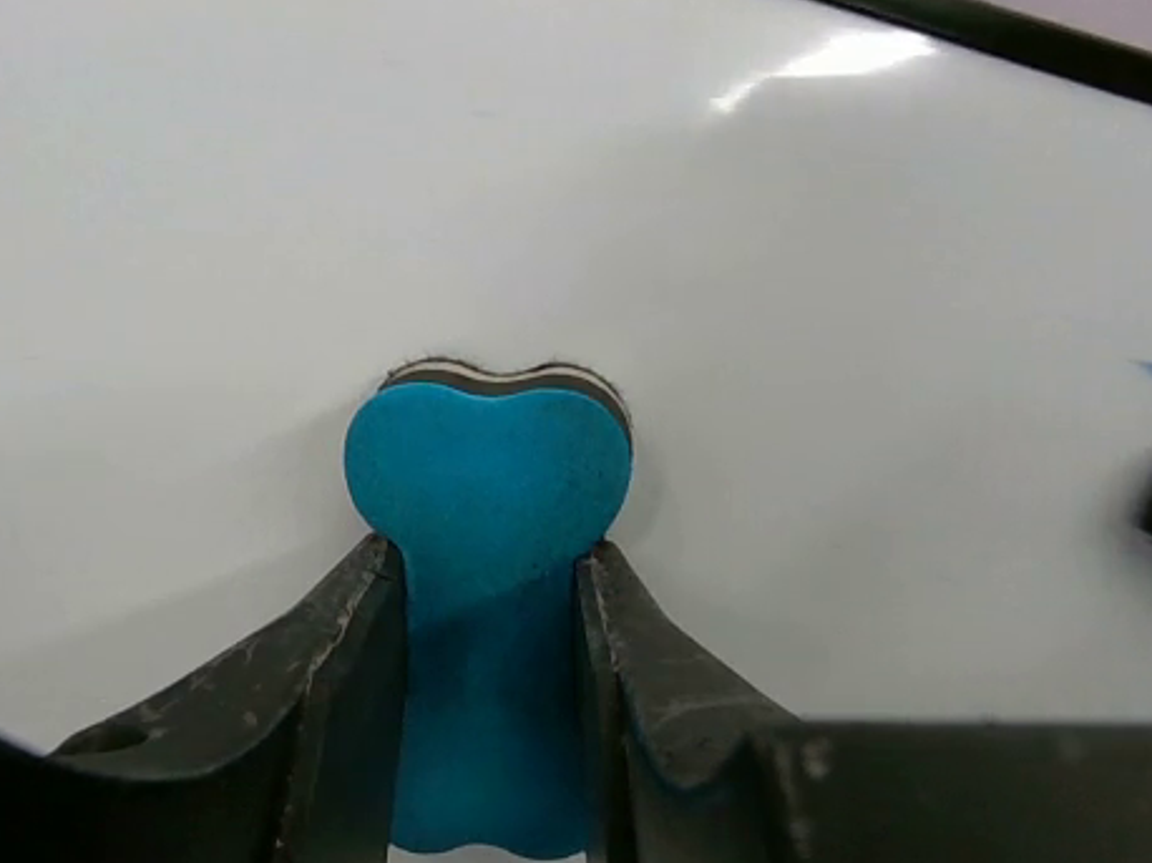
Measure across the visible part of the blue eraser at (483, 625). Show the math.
Real size ≈ 6.6 cm
Endpoints: (478, 840), (490, 375)
Size in the image = √((490 - 478)² + (840 - 375)²) = 465 px
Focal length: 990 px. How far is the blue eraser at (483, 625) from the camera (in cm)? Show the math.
Distance from the camera = focal length · real size / size in the image = 990 · 6.6 / 465 = 14.1 cm
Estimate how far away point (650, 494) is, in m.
0.148
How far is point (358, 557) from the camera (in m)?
0.133
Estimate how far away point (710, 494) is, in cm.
14.7
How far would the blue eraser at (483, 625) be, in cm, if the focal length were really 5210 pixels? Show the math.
Distance from the camera = focal length · real size / size in the image = 5210 · 6.6 / 465 = 73.9 cm
